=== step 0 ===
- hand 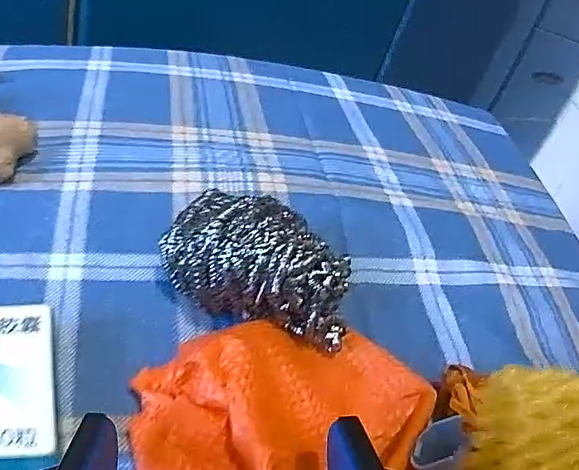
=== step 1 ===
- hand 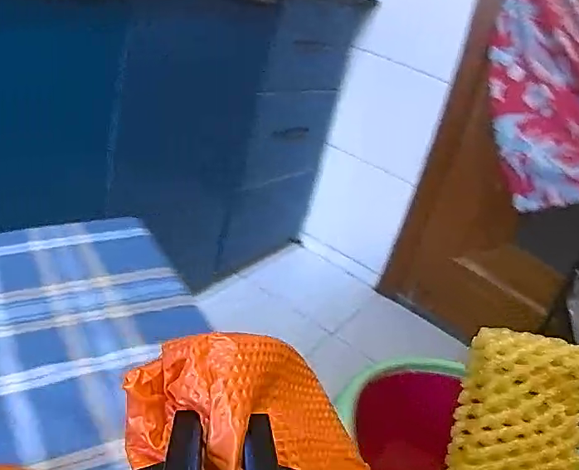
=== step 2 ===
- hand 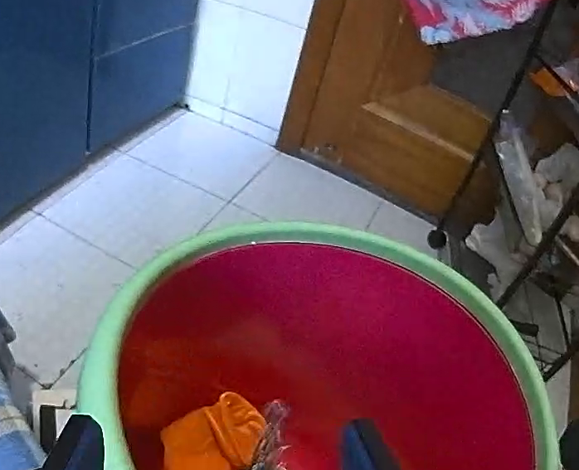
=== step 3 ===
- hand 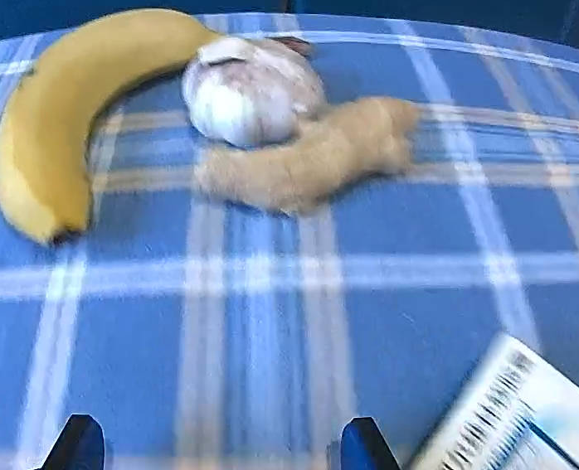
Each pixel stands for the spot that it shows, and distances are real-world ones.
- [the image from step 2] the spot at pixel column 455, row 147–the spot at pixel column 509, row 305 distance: 15.7 inches
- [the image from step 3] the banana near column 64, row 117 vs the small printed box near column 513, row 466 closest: the small printed box
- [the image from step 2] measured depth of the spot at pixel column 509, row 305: 40.0 inches
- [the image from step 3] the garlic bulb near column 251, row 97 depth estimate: 7.4 inches
